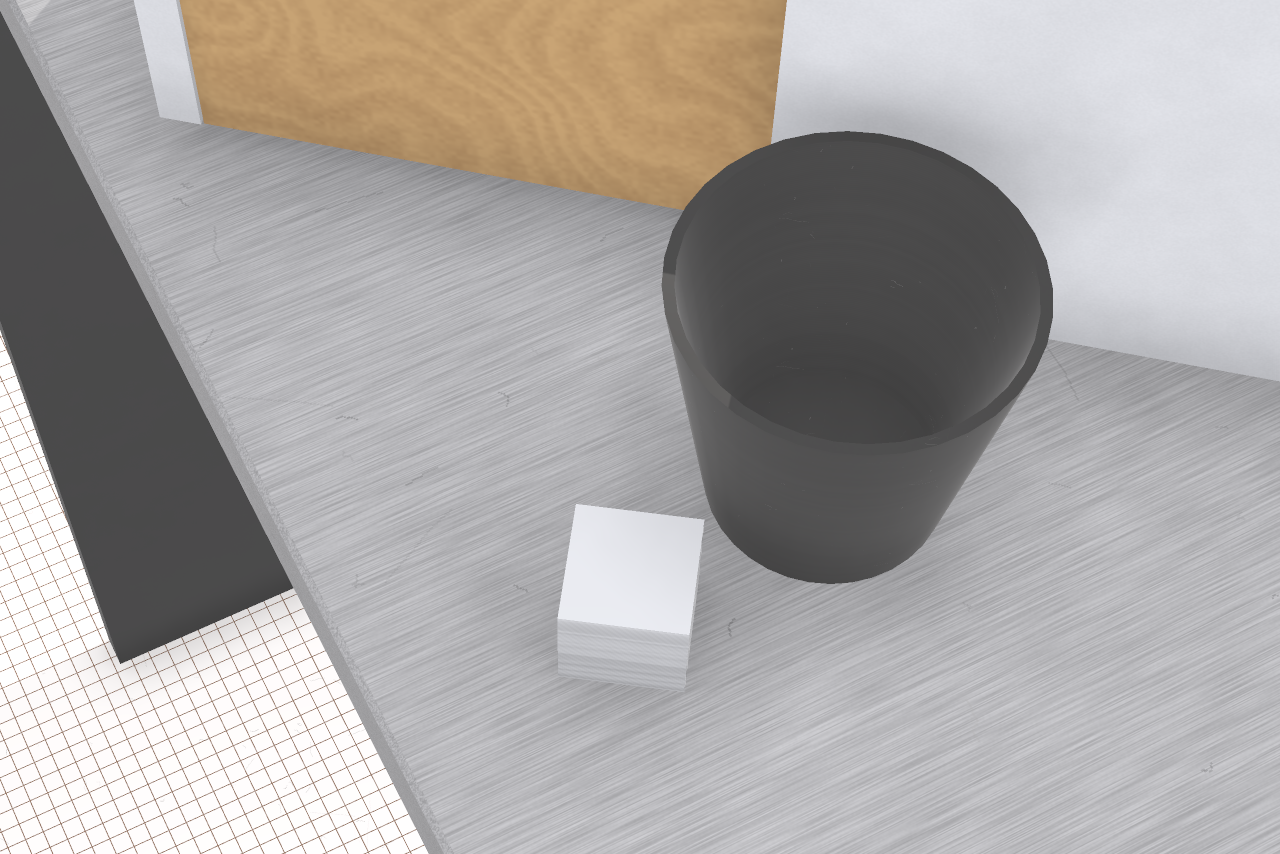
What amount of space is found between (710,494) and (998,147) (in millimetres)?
113

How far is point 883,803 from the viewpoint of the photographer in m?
0.612

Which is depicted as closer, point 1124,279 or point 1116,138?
point 1116,138

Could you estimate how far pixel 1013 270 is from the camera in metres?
0.601

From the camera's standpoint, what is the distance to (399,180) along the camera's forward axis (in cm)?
70.7

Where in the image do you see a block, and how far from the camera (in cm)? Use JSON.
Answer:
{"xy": [629, 597], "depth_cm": 60.4}

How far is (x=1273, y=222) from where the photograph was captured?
62.2cm

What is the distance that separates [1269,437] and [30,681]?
115.0 cm

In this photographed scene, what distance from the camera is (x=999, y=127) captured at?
0.613 m

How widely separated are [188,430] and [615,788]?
910mm

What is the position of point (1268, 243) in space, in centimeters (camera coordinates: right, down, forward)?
(15.8, -4.6, 63.0)

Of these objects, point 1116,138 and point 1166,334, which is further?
point 1166,334

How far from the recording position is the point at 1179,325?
0.667 metres

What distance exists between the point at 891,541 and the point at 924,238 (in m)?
0.076

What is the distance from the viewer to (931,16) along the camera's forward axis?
584 mm

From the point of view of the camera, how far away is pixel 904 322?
2.124 ft

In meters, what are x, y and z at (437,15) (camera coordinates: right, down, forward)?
(-0.052, -0.106, 0.644)

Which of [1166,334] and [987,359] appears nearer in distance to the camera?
[987,359]
